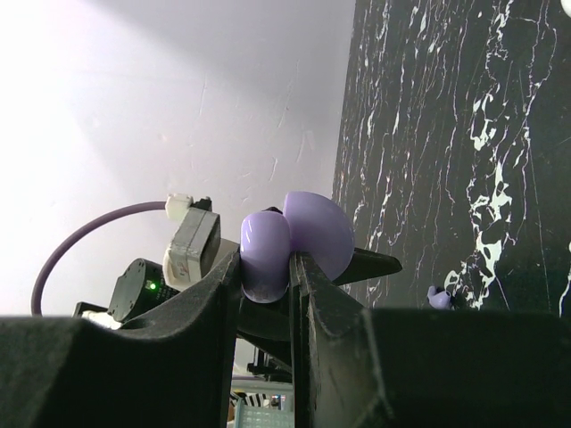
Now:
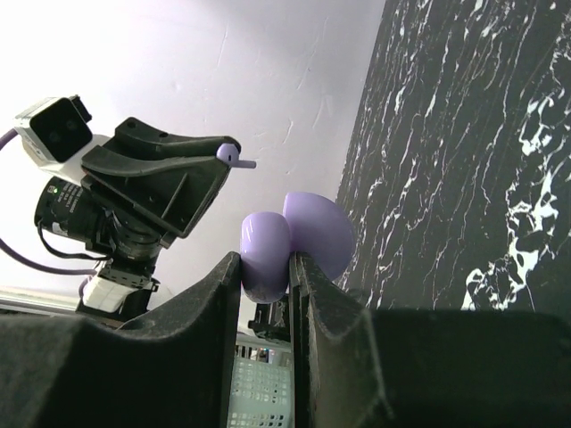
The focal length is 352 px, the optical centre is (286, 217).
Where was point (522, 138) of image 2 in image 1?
[472, 136]
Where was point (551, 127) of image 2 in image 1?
[494, 120]
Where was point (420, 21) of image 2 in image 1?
[380, 51]
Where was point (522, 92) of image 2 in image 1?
[467, 94]
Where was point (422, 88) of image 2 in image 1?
[387, 109]
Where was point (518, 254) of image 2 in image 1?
[485, 247]
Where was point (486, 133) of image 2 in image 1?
[443, 138]
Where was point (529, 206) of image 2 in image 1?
[487, 198]
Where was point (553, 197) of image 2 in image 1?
[506, 185]
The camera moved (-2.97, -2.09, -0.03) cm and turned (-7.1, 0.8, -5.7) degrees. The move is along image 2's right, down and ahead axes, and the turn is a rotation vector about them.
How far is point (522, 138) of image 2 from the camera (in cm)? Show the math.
Same point in image 1: (472, 136)
Lens distortion: small
Corrected for the turn = (472, 136) rotated by (7.1, -0.8, 5.7) degrees = (481, 109)
Disparity in x = 481 − 522 = -41 px
Pixels from centre = 481 − 286 = 195 px
Depth = (focal length × move right − pixels from centre × move ahead) / disparity = (352 × (-2.97) − 195 × (-0.03)) / (-41) = (-1045.44 − (-5.85)) / (-41) = -1039.59 / (-41) = 25.4 cm
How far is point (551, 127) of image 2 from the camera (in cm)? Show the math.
Same point in image 1: (494, 120)
Lens distortion: small
Corrected for the turn = (494, 120) rotated by (7.1, -0.8, 5.7) degrees = (506, 94)
Disparity in x = 506 − 551 = -45 px
Pixels from centre = 506 − 286 = 220 px
Depth = (focal length × move right − pixels from centre × move ahead) / disparity = (352 × (-2.97) − 220 × (-0.03)) / (-45) = (-1045.44 − (-6.6)) / (-45) = -1038.84 / (-45) = 23.1 cm
